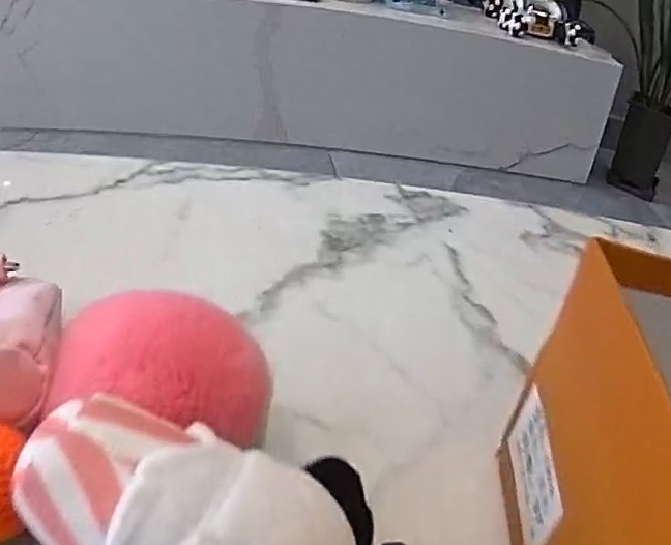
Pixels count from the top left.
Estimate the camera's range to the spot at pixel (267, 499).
0.210 m

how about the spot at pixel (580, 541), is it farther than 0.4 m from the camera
No

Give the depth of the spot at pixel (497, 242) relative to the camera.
0.527 m

